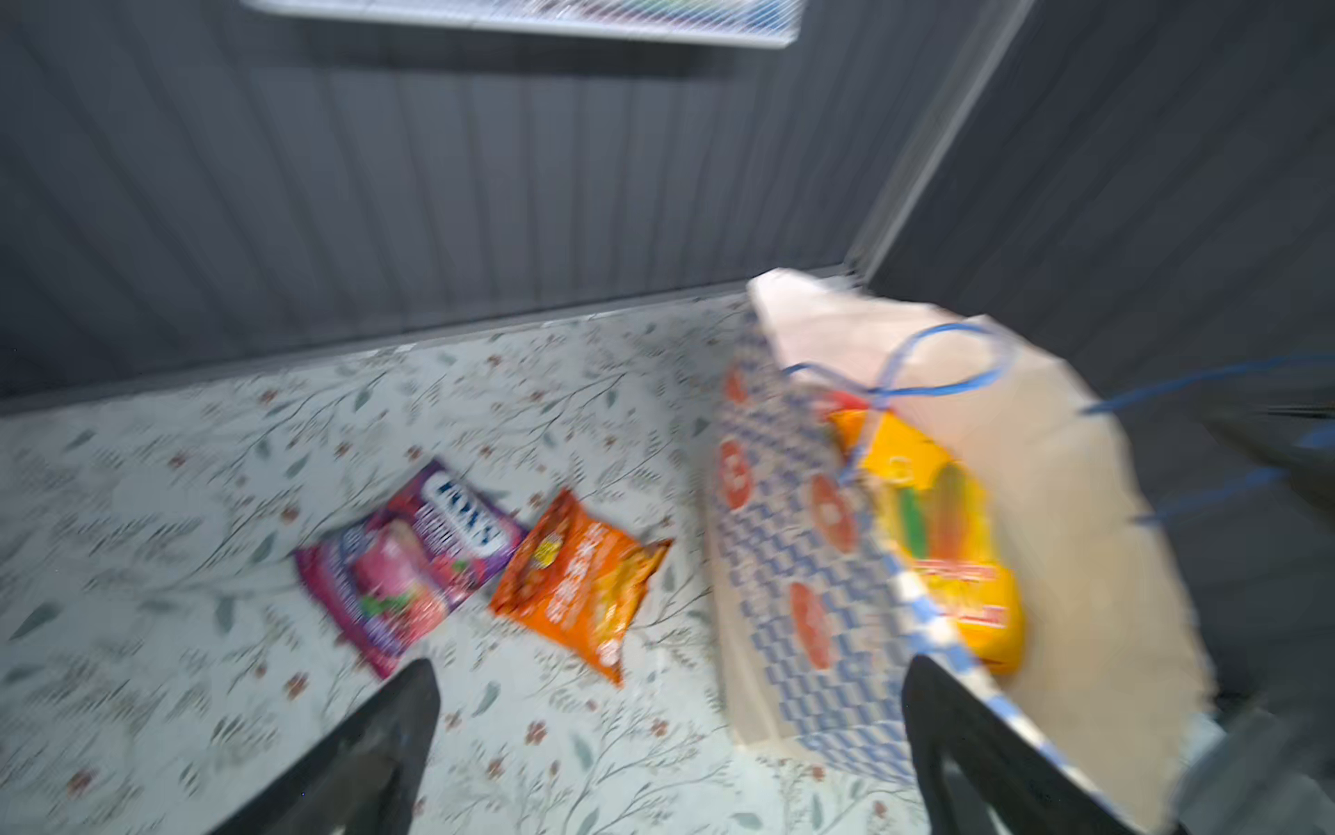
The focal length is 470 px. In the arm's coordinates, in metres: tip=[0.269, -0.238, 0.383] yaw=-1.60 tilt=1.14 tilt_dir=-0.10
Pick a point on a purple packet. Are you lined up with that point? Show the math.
Purple packet: pixel (412, 557)
Where the gripper would land if lowered vertically: (588, 785)
Error right in the picture ≈ -0.173 m
Error up in the picture ≈ 0.152 m
Picture right, in the arm's axes = (cos(yaw), sin(yaw)) = (cos(-1.60), sin(-1.60)) = (-0.029, -1.000)
Picture up, in the arm's axes = (-sin(yaw), cos(yaw)) = (1.000, -0.029)
Move = error right · picture right + error up · picture up = -0.173 · (-0.029, -1.000) + 0.152 · (1.000, -0.029) = (0.157, 0.169) m
Goal = tip + move = (0.269, -0.238) + (0.157, 0.169) = (0.426, -0.069) m
Distance to move = √(0.157² + 0.169²) = 0.231 m
Lined up (within 0.02 m)? 0.231 ≥ 0.02, so no
